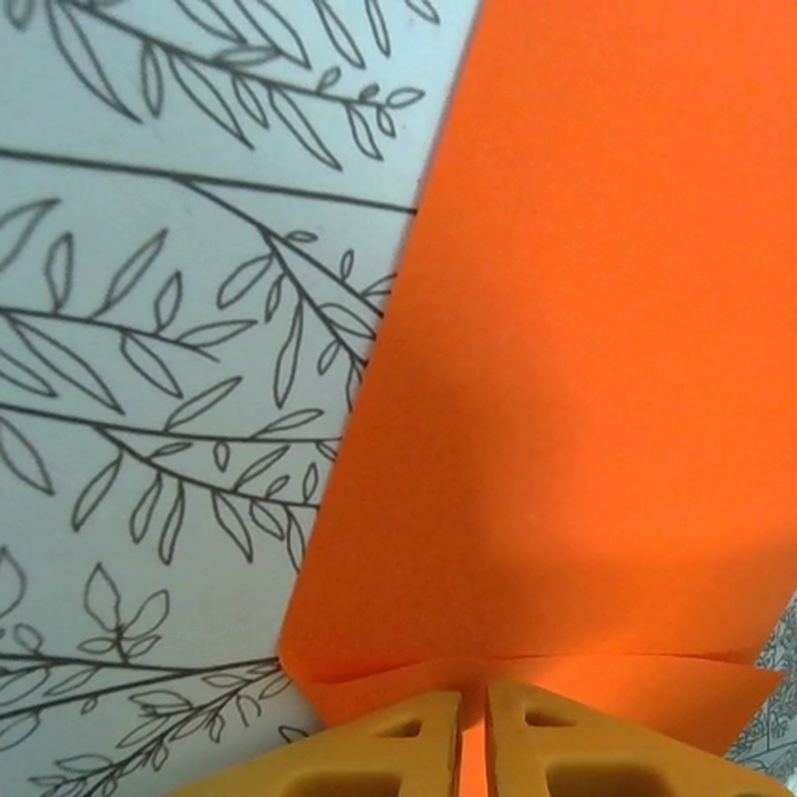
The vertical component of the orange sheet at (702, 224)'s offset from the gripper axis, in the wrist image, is 5.9 centimetres up.
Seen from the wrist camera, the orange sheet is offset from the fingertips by 2.5 centimetres right.
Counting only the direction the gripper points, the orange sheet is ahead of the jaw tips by 1.3 centimetres.
